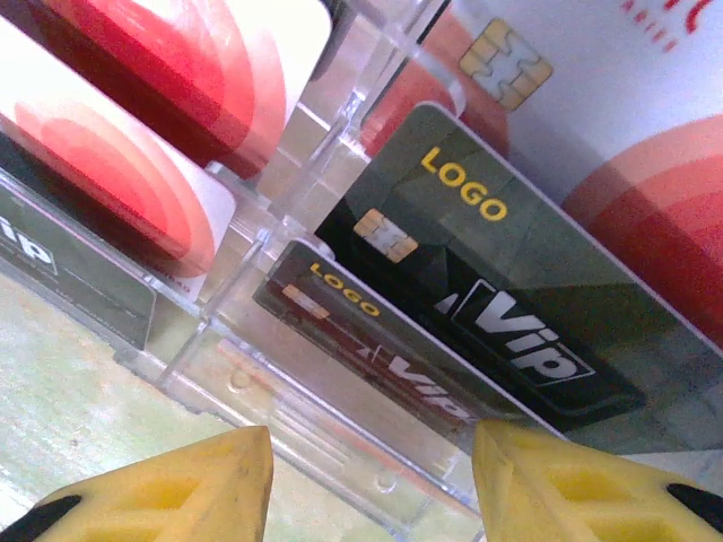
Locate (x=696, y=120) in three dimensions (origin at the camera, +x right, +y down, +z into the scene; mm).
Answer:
(44, -20, 57)

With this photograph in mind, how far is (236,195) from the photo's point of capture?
0.080 metres

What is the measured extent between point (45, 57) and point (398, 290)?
0.072 m

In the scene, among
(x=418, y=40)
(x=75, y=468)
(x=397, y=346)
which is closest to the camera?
(x=418, y=40)

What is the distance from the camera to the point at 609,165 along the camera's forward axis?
65mm

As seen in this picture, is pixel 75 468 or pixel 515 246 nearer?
pixel 515 246

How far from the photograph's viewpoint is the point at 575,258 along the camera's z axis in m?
0.066

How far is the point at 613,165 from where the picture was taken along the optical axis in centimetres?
6.5

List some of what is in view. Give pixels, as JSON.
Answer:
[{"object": "clear plastic rack", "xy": [281, 408]}]

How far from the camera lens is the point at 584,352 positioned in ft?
0.259

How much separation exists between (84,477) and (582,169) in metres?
0.160

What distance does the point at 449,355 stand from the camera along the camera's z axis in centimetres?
8.2

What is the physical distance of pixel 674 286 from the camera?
72 mm

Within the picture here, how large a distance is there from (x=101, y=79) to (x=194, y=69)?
21mm

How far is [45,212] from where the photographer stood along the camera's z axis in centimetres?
8.9

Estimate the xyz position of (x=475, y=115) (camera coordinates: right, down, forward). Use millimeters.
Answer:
(17, -24, 68)

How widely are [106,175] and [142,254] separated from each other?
0.021m

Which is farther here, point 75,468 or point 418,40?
point 75,468
